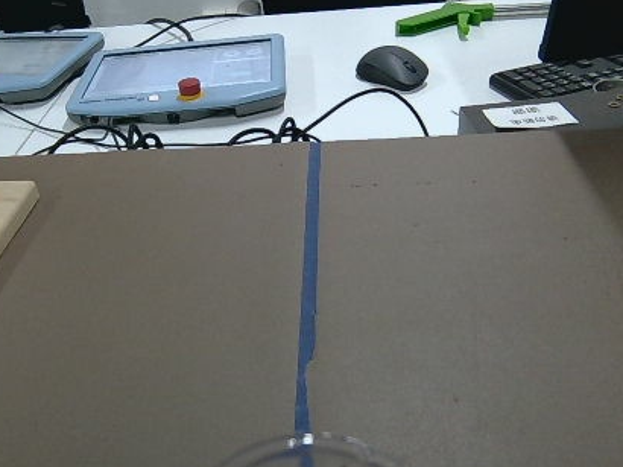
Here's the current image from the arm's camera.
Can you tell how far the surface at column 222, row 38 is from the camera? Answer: 111.6 centimeters
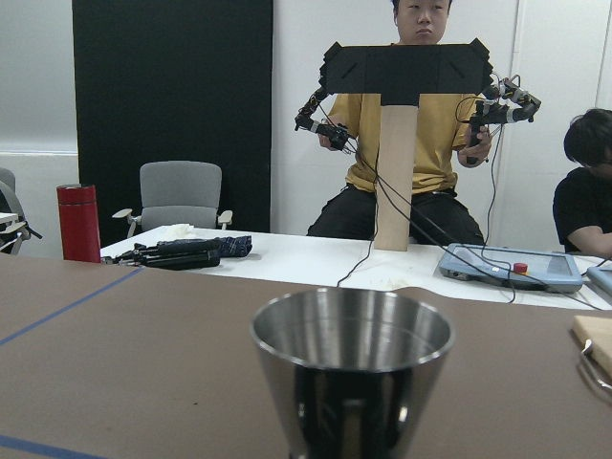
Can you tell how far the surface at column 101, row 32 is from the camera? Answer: 243.7 centimeters
